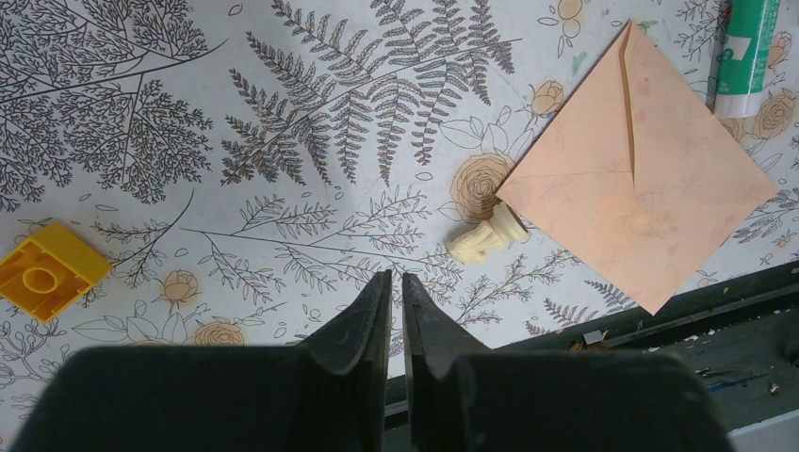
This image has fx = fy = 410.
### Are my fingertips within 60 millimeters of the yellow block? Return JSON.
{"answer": false}

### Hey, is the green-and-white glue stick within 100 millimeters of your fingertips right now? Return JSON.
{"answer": false}

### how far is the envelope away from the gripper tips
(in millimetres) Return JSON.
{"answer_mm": 174}

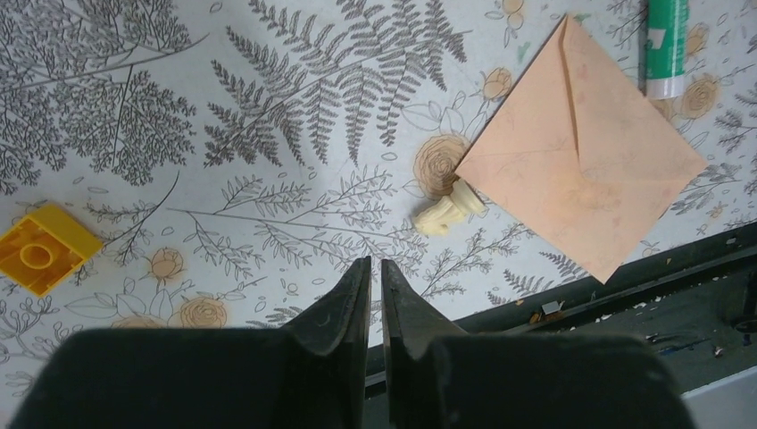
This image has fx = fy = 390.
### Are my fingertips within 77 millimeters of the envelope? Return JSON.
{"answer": false}

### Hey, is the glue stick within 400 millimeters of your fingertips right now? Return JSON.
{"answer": true}

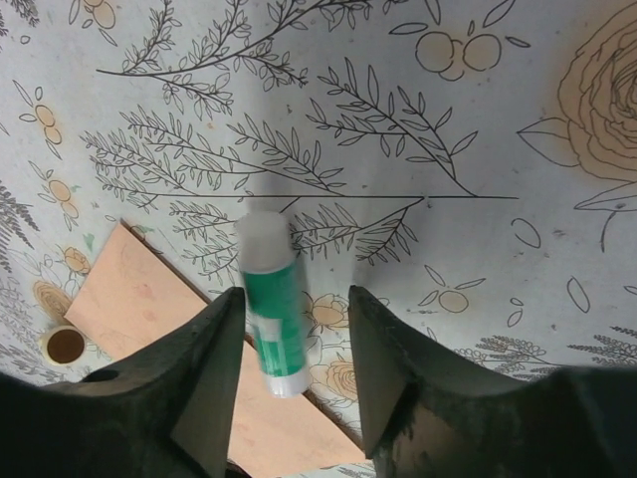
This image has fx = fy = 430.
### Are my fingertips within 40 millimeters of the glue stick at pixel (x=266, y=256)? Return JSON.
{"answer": true}

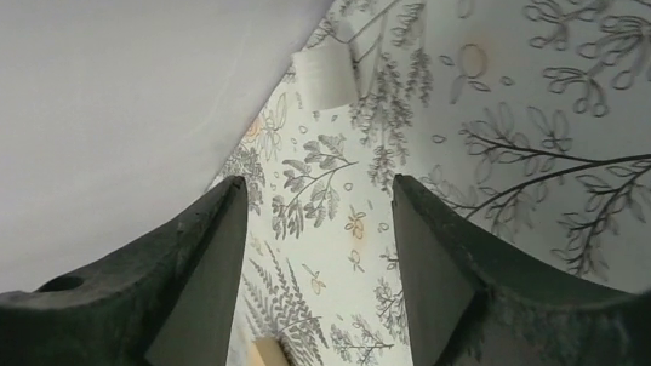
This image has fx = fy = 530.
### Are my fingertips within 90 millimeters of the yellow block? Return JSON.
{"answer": false}

